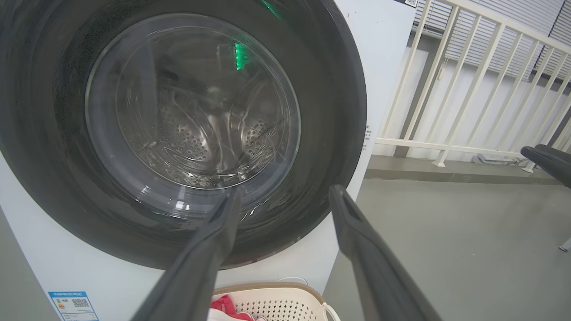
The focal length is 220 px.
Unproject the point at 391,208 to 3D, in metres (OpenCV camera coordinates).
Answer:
(0.582, 0.262, 1.169)

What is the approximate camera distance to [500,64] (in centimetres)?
139.3

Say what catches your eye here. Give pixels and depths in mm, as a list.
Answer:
- perforated steel drum (190,143): 386 mm

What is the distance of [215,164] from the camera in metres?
0.408

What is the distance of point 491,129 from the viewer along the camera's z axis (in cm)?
159.7

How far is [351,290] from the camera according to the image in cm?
65.9

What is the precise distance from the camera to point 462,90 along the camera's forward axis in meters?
1.482

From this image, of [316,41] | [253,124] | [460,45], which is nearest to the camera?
[316,41]

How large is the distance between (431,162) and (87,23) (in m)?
2.065

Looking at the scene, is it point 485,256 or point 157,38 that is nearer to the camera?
point 157,38

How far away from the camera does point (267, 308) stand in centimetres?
49.5

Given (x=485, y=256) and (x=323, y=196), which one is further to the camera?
(x=485, y=256)

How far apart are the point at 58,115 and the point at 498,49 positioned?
2.065m

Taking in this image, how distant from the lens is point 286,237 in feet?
1.320

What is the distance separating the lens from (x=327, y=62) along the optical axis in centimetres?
30.1

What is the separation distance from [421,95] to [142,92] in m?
1.690

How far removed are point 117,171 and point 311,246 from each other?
15.81 inches

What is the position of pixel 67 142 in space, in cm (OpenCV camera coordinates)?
(-29.6, -2.6, 28.8)
